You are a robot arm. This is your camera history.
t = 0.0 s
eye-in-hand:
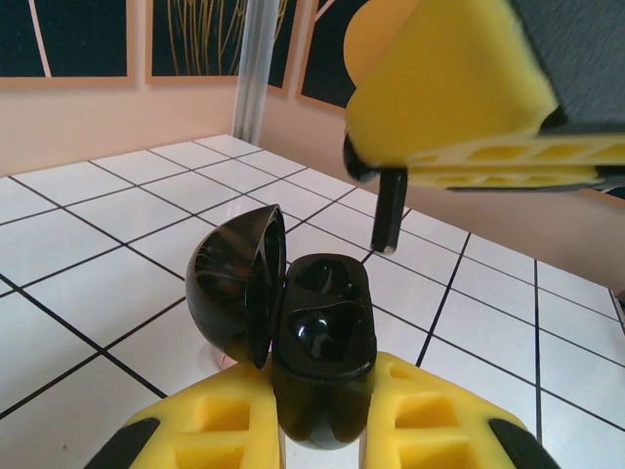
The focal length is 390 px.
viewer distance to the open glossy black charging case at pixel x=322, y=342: 8cm.
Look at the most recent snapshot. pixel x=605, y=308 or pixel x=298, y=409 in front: Pixel x=298, y=409.
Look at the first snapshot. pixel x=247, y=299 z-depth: 7cm.
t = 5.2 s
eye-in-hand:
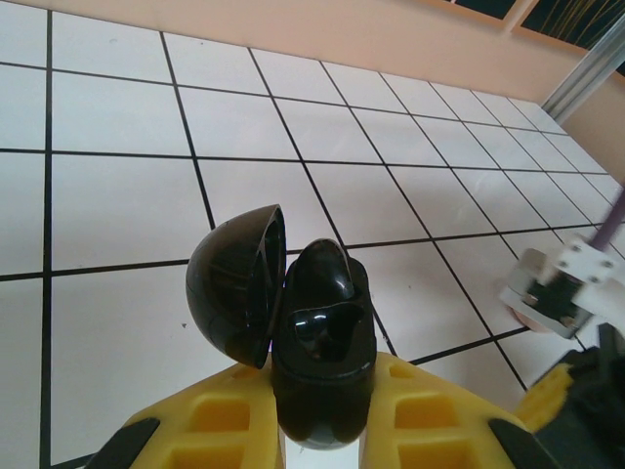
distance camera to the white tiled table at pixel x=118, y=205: 26cm.
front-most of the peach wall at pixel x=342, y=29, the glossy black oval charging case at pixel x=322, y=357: The glossy black oval charging case.
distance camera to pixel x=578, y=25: 63cm.
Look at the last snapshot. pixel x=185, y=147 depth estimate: 32cm.
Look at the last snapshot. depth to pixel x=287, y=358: 7cm.
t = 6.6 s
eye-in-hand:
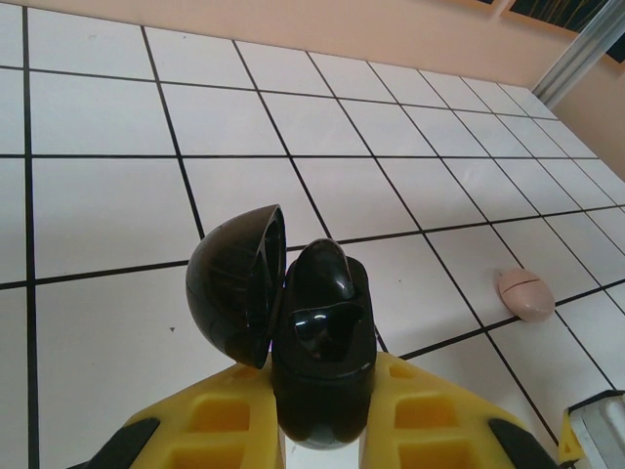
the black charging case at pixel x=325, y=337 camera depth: 8cm.
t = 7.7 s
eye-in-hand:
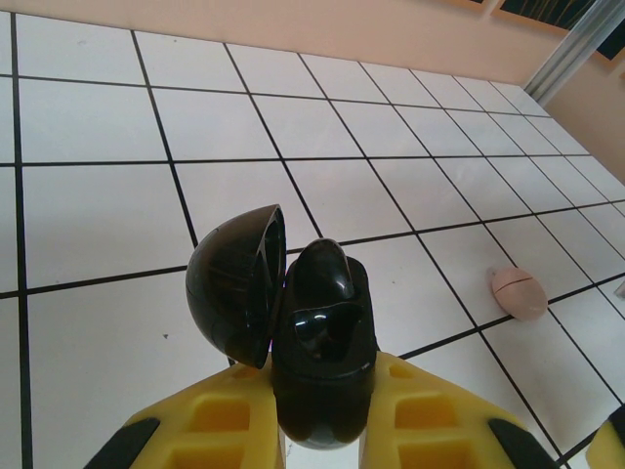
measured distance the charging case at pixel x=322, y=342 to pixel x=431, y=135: 47cm.
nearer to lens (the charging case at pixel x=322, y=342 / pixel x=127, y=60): The charging case at pixel x=322, y=342.
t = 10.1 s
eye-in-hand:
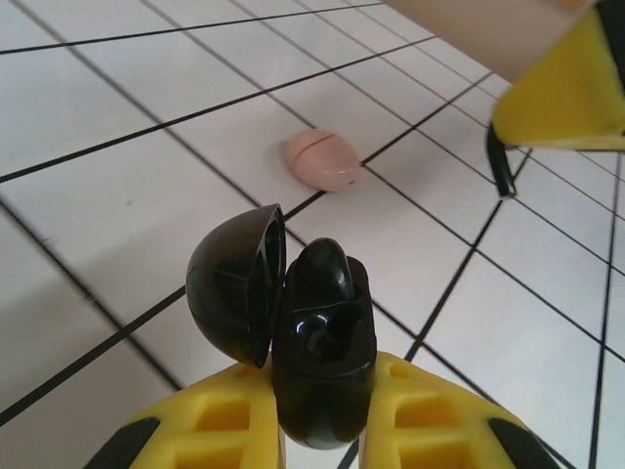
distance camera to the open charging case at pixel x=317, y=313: 8cm.
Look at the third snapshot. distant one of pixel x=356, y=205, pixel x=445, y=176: Pixel x=445, y=176.
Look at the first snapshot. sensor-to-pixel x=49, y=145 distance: 48cm.
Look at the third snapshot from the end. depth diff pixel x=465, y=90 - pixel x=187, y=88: 25cm.
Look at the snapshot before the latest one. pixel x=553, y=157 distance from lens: 59cm.
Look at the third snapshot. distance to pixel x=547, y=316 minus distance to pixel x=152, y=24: -8cm.
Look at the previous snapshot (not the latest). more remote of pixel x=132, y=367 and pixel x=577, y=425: Pixel x=577, y=425.
